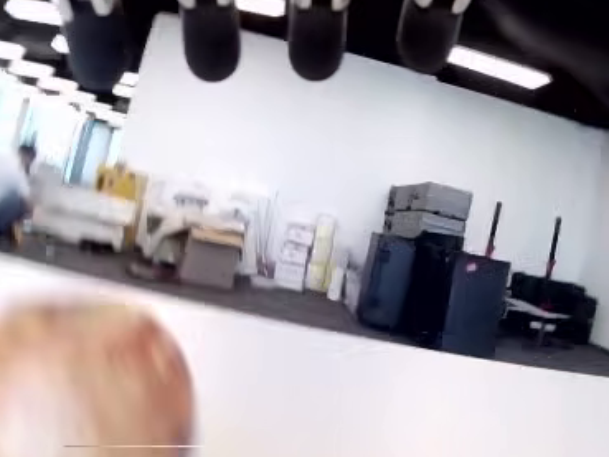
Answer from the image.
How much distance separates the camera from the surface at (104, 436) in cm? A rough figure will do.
17 cm.

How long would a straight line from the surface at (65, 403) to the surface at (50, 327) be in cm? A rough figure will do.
Around 2 cm.

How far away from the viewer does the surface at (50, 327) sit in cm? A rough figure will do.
Approximately 18 cm.

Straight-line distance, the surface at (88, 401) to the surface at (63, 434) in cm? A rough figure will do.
About 1 cm.

